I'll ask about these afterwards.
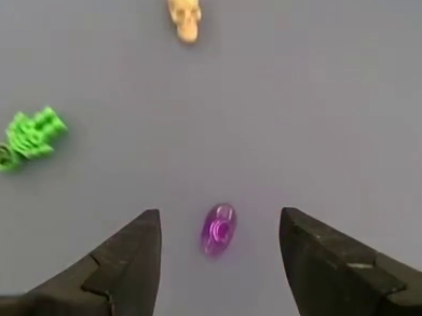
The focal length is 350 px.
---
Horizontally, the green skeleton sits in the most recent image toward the left.
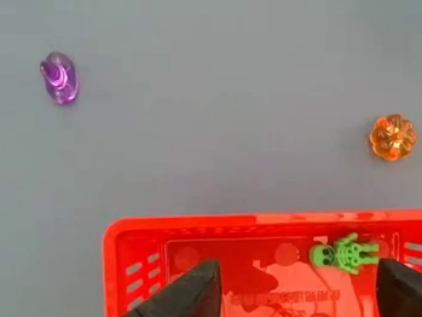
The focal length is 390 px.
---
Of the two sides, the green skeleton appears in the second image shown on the right.
